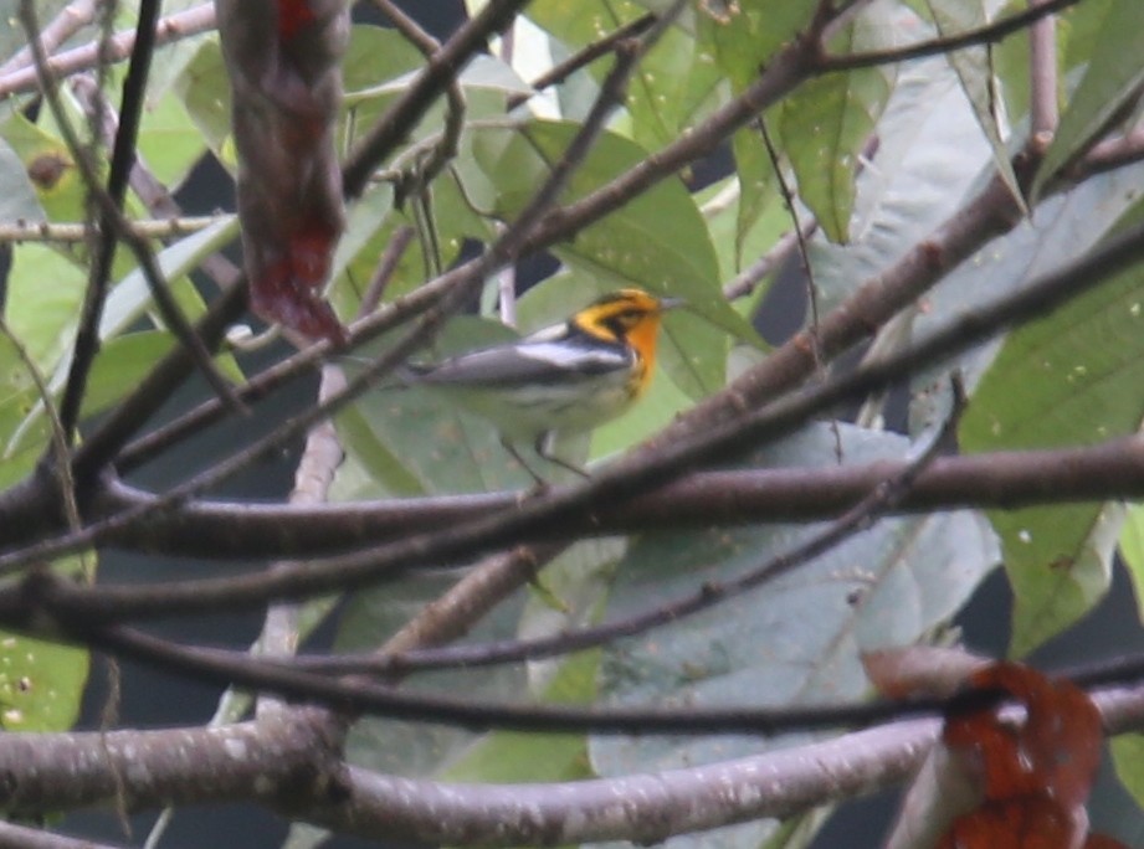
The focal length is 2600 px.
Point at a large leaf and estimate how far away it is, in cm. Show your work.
Location: (626, 238)
Edges: (490, 129), (755, 338)
Size in pixels = sqrt((755 - 490)^2 + (338 - 129)^2) = 337 px
Actual size ≈ 10.5 cm
Depth = focal length * actual size / size in pixels = 2600 * 10.5 / 337 = 81.0 cm
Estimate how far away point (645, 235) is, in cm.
80.2
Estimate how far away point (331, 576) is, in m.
0.583
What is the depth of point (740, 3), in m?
0.729
